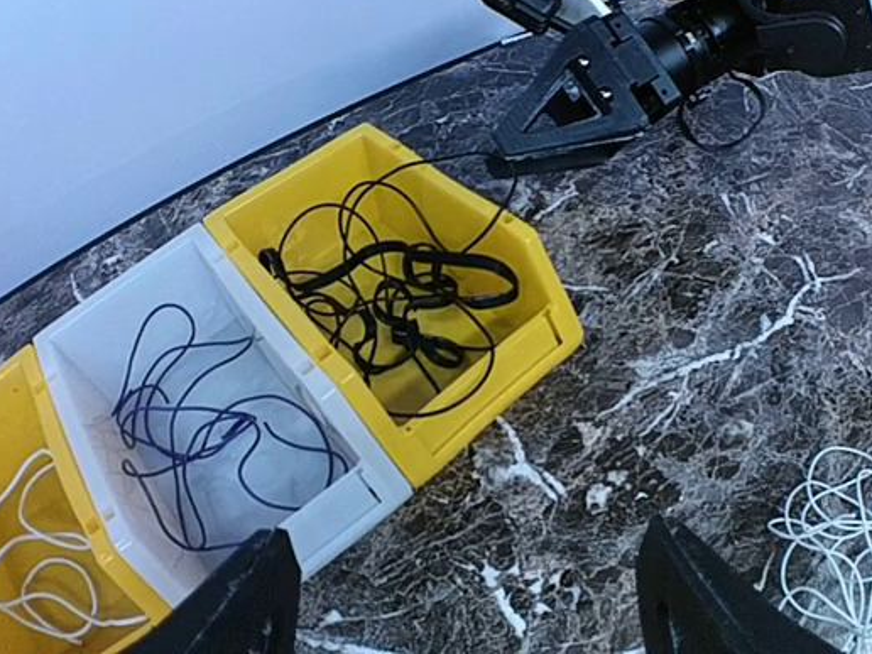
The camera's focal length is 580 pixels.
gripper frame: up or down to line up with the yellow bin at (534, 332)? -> Down
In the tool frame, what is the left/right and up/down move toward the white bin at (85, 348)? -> 0.211 m to the left and 0.076 m down
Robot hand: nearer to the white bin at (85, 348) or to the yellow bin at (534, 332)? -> The yellow bin
